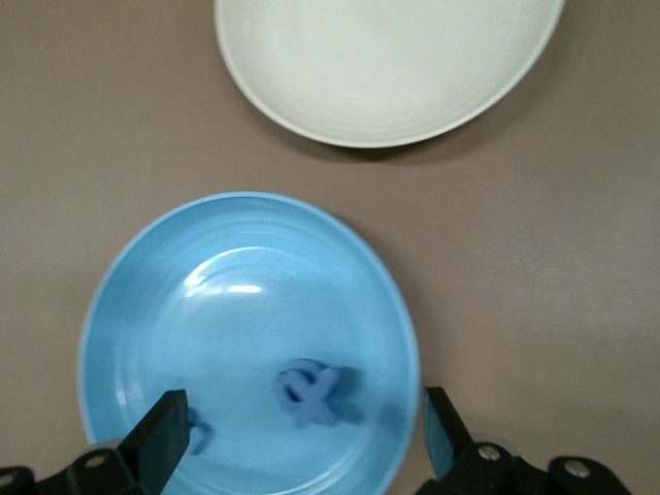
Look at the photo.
Operator: Distance from the blue letter at pixel <309, 395> to pixel <226, 397>?
Robot: 0.057 m.
Operator: Distance from pixel <218, 398> to pixel <178, 474>?
Robot: 0.050 m.
Operator: Distance from pixel <464, 23> to pixel <321, 458>?
Robot: 0.267 m.
Operator: Distance from pixel <202, 87> to pixel <233, 430>?
Robot: 0.226 m.
Operator: Could you estimate how far the blue letter at pixel <309, 395> is from the camera?
Robot: 0.222 m.
Operator: does pixel <464, 23> exceed 0.1 m in distance from the camera
Robot: Yep.
Operator: What's the distance to pixel <233, 430> from the camera position?
Robot: 0.239 m.
